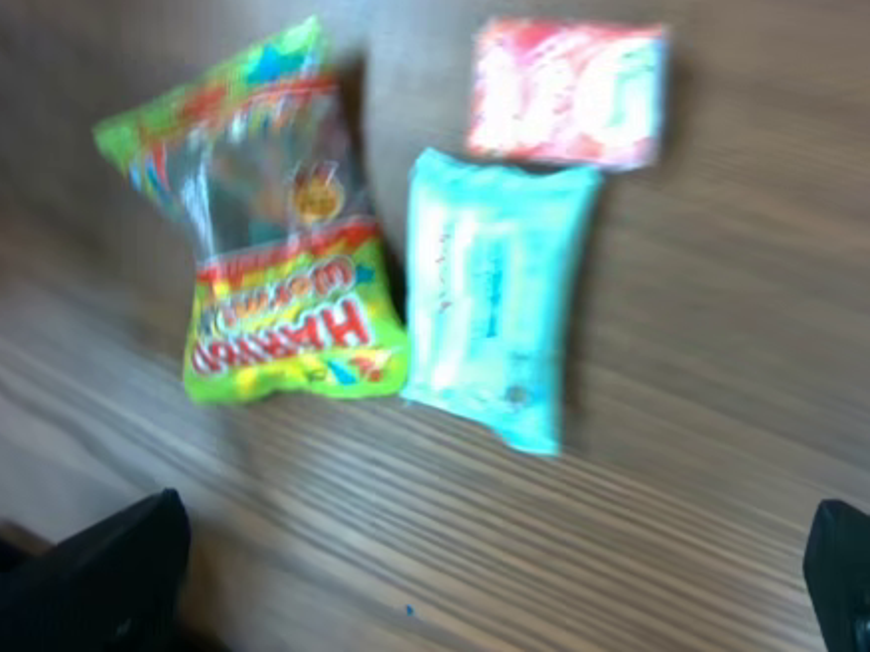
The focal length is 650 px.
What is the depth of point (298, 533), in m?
0.372
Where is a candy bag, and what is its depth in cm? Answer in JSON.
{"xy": [499, 217], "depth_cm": 27.9}
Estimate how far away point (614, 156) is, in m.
0.262
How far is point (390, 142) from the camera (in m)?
0.316
